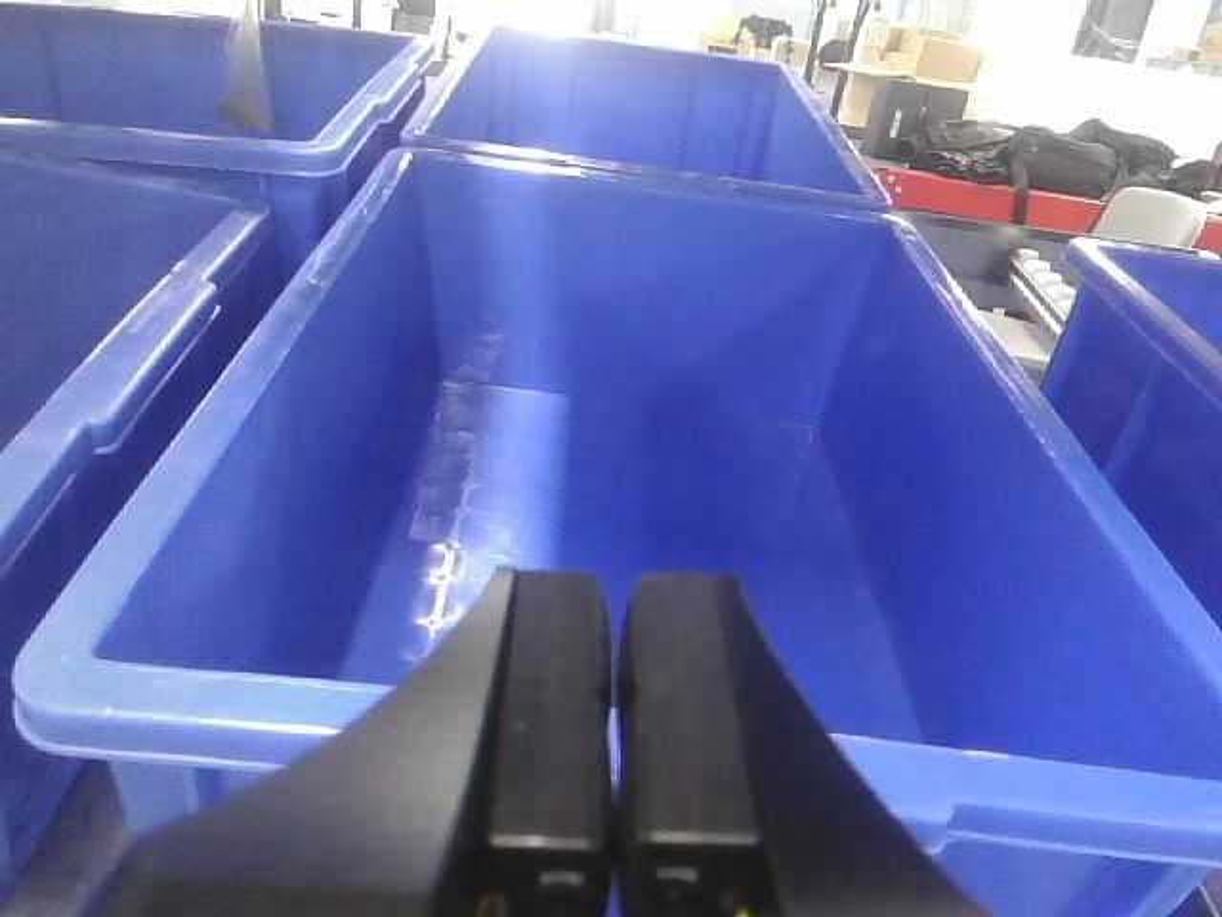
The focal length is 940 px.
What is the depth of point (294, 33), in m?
0.804
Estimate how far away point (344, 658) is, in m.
0.460
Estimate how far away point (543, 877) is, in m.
0.077
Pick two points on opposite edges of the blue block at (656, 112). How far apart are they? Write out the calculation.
Actual size ~ 33.6 cm
Endpoints: (440, 82), (846, 140)
Size in the image = sqrt((846 - 440)**2 + (140 - 82)**2) = 410 px
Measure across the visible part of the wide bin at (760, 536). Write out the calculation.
Actual size ~ 34.9 cm
Endpoints: (149, 474), (1179, 579)
Size in the image = sqrt((1179 - 149)**2 + (579 - 474)**2) = 1035 px
